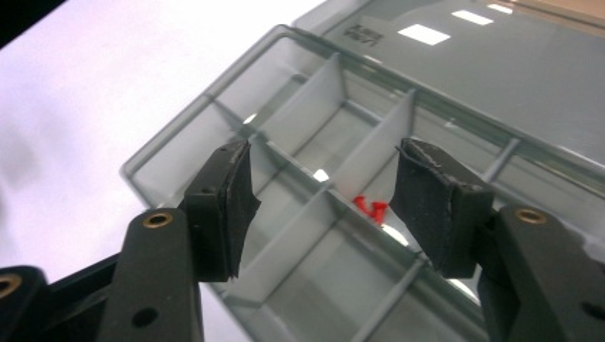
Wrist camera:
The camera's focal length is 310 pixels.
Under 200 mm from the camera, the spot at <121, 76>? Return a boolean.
false

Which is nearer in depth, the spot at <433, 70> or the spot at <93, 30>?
the spot at <433, 70>

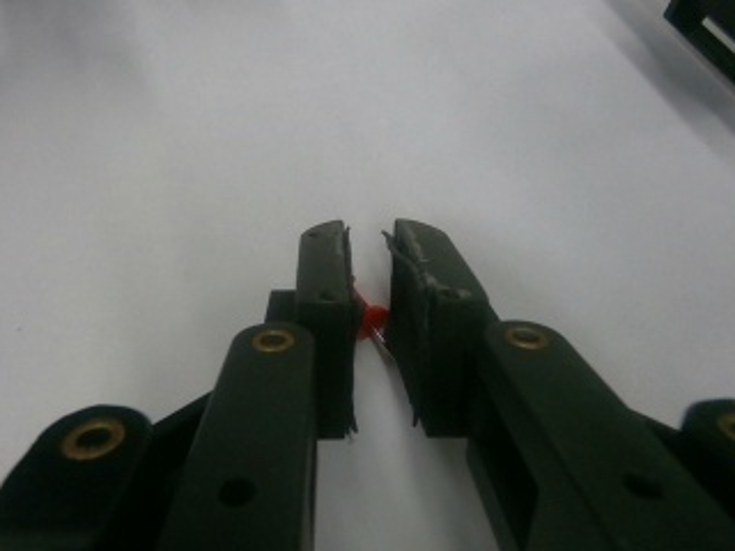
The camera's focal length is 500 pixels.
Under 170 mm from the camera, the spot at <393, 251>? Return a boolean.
true

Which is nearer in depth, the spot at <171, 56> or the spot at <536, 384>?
the spot at <536, 384>

